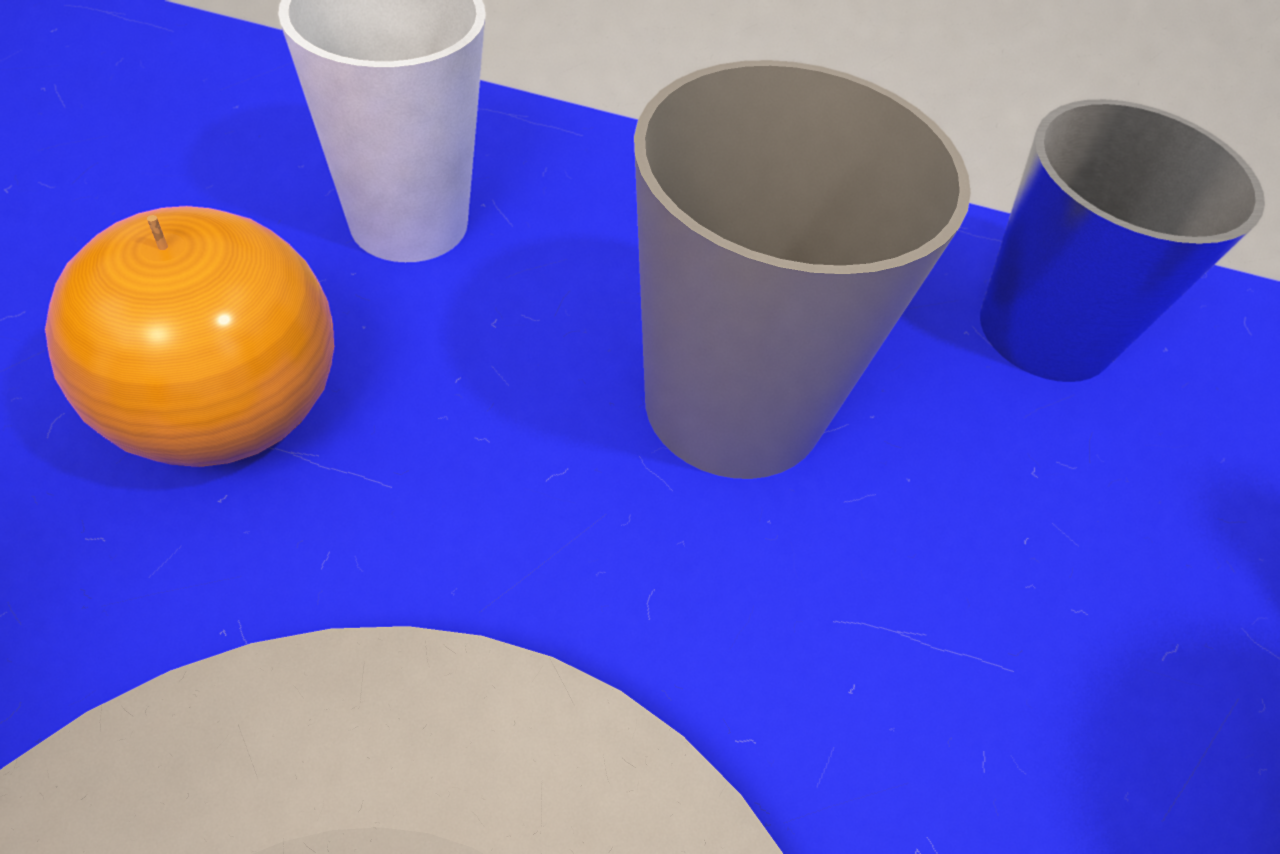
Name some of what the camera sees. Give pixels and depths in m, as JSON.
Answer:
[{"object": "cup", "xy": [786, 195], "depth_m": 0.317}]

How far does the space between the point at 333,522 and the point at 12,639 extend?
3.56 inches

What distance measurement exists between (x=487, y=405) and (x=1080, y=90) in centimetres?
175.4

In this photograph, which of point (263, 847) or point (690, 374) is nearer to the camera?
point (263, 847)

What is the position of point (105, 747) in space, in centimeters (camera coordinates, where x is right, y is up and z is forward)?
(-13.3, -8.0, 24.1)

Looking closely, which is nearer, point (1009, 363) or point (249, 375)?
point (249, 375)

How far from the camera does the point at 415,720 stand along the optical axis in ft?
0.83

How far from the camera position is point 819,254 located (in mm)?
325

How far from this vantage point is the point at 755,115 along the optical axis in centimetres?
29.8

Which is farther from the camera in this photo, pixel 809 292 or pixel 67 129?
pixel 67 129

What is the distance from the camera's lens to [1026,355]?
364mm

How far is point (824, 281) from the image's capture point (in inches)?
9.30

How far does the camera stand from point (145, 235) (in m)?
0.27

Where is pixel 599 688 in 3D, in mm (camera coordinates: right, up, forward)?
(-11, -71, 261)

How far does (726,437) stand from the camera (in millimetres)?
305

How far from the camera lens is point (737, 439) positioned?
30.4cm

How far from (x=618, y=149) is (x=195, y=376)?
23.0 cm

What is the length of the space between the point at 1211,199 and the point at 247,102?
1.273 feet
